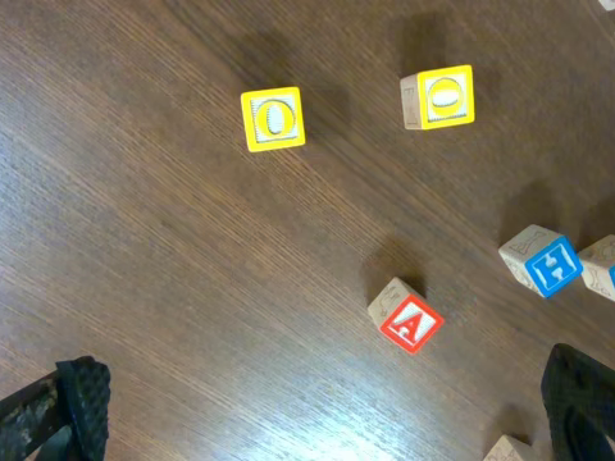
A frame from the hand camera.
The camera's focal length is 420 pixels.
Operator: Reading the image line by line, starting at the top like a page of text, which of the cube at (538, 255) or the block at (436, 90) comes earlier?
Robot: The block
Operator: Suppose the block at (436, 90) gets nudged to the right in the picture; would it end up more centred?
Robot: No
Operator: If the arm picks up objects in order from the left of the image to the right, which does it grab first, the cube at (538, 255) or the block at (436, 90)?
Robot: The block
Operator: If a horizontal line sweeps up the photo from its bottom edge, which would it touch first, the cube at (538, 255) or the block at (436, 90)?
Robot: The cube
